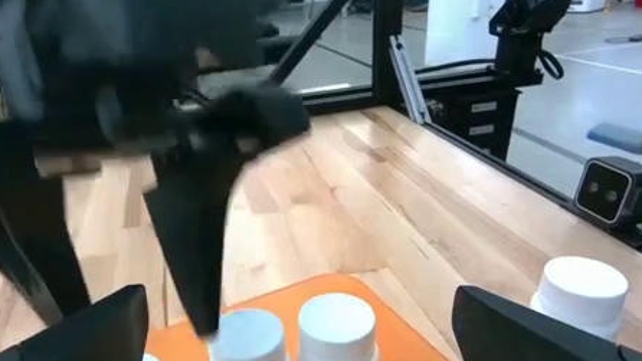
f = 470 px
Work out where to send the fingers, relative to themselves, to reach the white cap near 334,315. 1 inch to the right, 2 inches down, 4 inches forward
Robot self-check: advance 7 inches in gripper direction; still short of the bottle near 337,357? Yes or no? no
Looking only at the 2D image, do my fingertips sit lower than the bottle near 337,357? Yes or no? no
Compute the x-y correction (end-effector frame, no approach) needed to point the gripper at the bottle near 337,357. 1 inch to the right, 3 inches down
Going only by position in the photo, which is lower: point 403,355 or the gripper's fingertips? point 403,355
